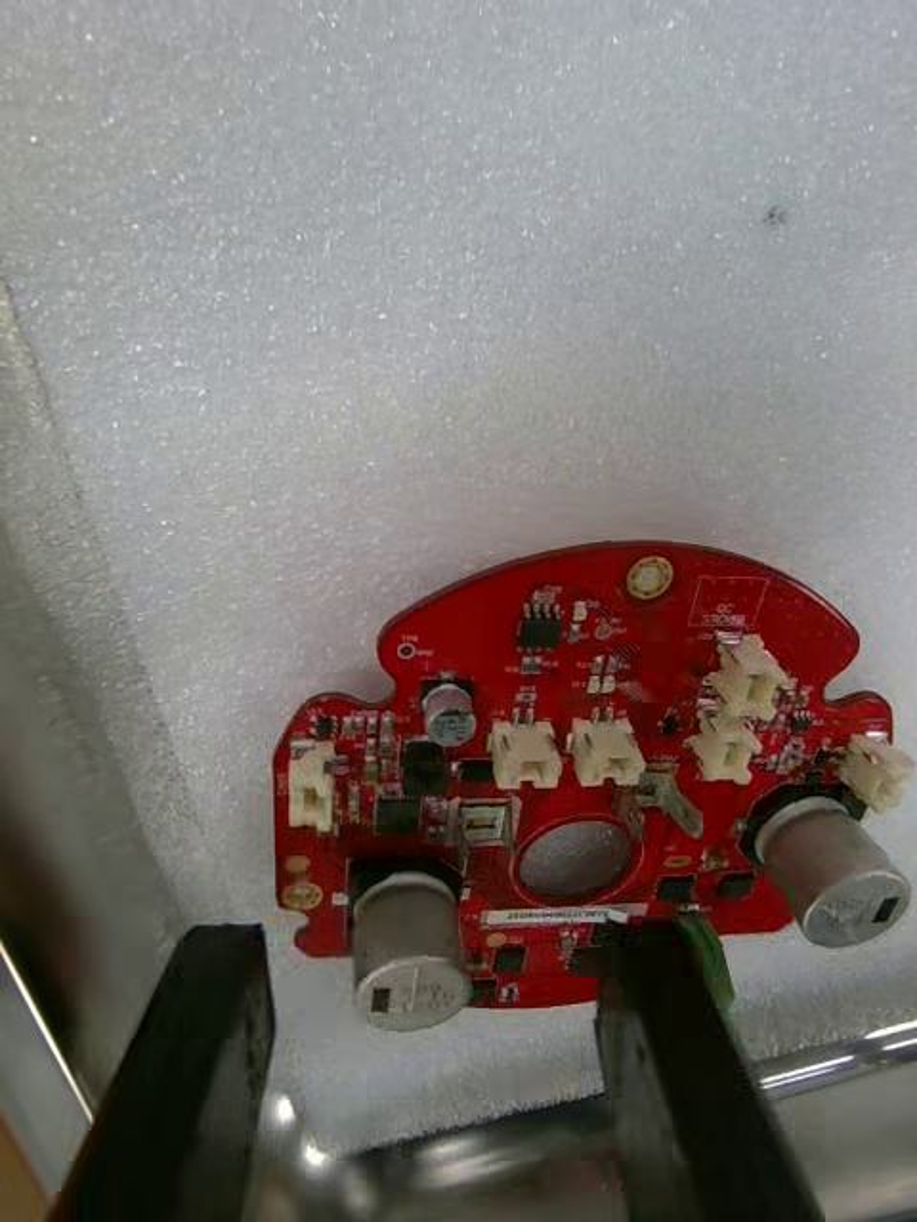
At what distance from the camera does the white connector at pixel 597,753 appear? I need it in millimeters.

roughly 101 millimeters

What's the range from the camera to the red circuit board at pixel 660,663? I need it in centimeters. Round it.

roughly 10 centimeters

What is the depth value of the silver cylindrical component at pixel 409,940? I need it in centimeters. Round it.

roughly 10 centimeters

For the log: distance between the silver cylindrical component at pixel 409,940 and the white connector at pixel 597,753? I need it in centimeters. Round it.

roughly 4 centimeters

